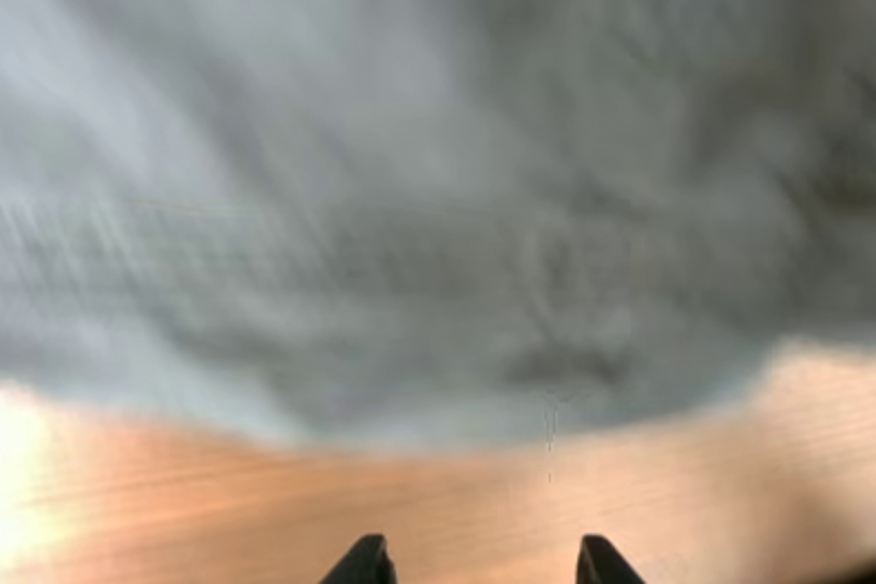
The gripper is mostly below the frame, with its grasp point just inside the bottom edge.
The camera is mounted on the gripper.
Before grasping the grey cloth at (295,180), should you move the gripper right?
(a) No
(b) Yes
(a)
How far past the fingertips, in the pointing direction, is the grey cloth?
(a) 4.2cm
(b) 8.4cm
(b)
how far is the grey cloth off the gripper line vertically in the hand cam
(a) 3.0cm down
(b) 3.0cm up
(b)
